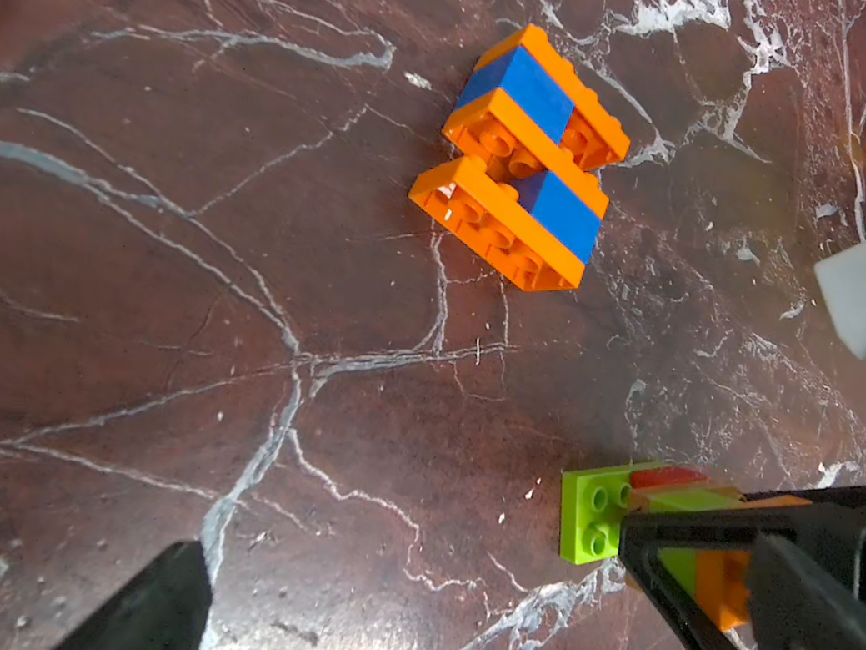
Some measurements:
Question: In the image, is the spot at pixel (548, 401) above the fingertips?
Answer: Yes.

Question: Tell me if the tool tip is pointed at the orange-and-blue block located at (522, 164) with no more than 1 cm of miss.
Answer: No.

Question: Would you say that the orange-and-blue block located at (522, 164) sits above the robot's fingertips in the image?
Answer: Yes.

